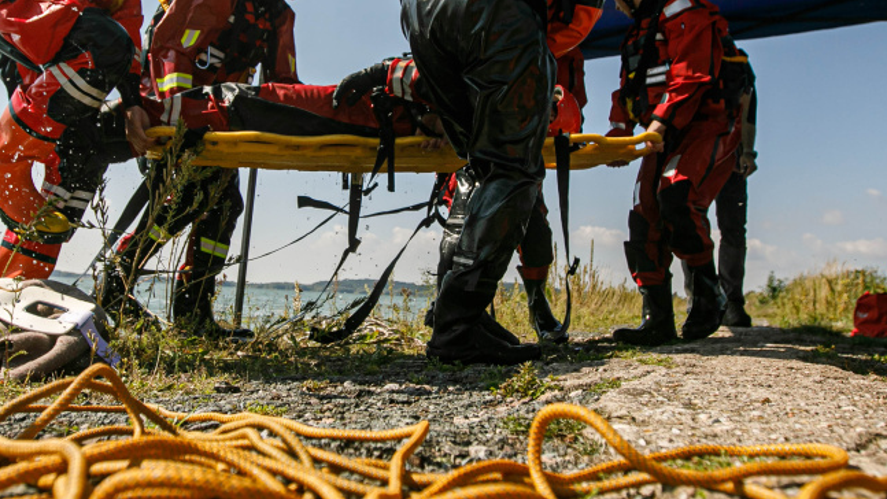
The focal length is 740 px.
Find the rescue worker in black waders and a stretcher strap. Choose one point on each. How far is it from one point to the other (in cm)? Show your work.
Rescue worker in black waders: pixel (502, 48), depth ≈ 181.8 cm
Stretcher strap: pixel (564, 220), depth ≈ 238.0 cm
Gap across the image ≈ 53.7 cm
Depth gap = 238.0 - 181.8 = 56.2 cm
Straight-line distance = sqrt(gap across the image^2 + depth gap^2) = sqrt(53.7^2 + 56.2^2) = 77.7 cm
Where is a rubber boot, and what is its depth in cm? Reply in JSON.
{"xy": [477, 347], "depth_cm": 194.8}
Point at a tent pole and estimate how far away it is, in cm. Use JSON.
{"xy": [252, 181], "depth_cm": 351.2}
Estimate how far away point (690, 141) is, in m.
2.58
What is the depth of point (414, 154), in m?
2.30
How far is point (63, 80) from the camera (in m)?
2.07
